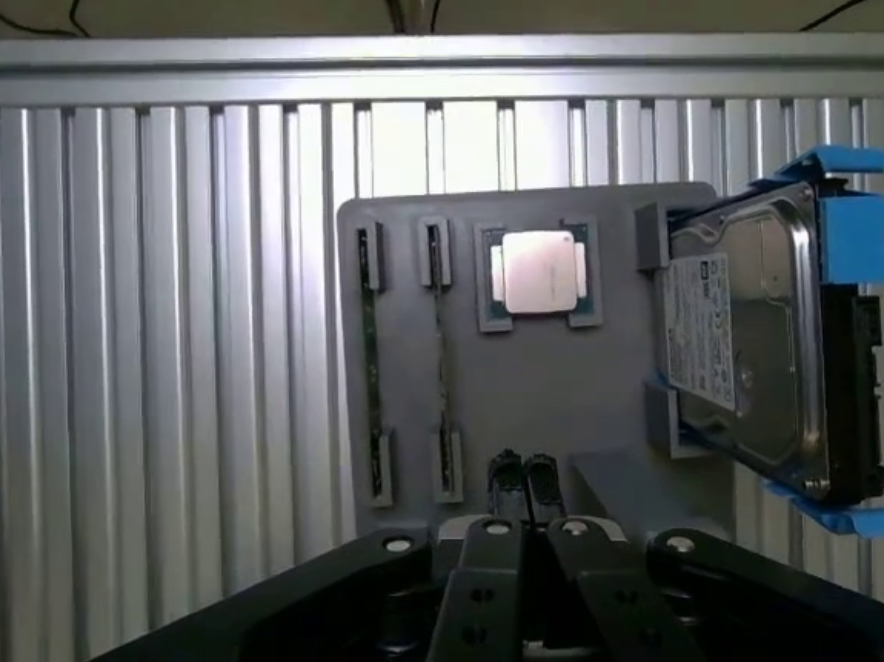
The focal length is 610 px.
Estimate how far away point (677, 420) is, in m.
0.29
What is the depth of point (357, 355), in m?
0.32
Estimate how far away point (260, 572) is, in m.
0.33
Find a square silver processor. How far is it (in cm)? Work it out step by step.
Position in the image: (537, 266)
Edge pixels: (492, 273), (584, 270)
Size in the image = √((584 − 492)² + (273 − 270)²) = 92 px
True size ≈ 4.8 cm
Distance = focal length × true size ÷ size in the image = 610 × 4.8 ÷ 92 = 31.8 cm
